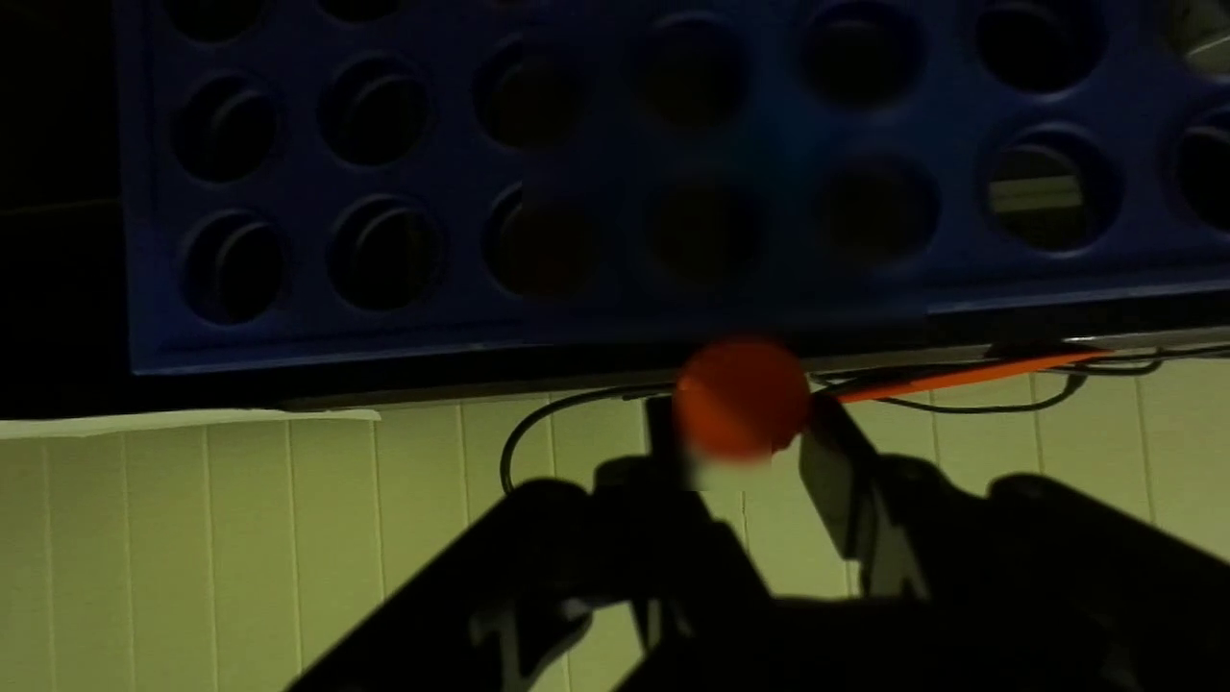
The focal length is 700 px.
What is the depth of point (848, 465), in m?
0.136
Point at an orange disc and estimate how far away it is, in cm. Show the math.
Pixel: (741, 387)
Opposite edges: (674, 400), (809, 400)
Size in pixels = 809 - 674 = 135 px
Real size ≈ 2.9 cm
Depth = focal length · real size / size in pixels = 700 · 2.9 / 135 = 15.0 cm
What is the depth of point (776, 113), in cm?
14.3
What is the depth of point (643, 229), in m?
0.146
